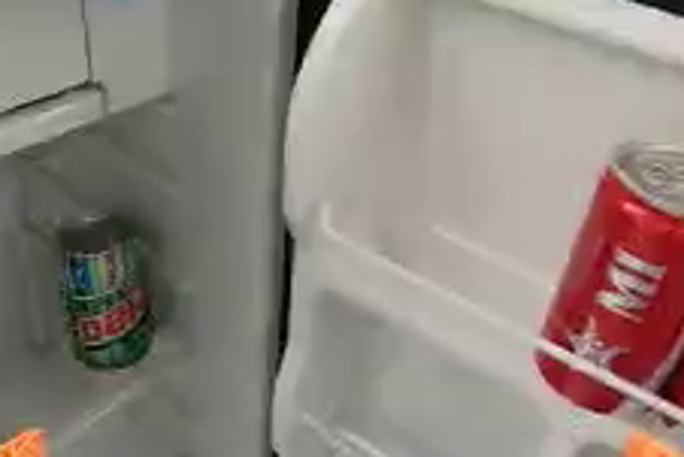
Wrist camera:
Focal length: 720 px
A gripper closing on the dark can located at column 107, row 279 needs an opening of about 5.7 centimetres.
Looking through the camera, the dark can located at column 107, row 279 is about 51.7 centimetres away.
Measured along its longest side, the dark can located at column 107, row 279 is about 11.9 centimetres.
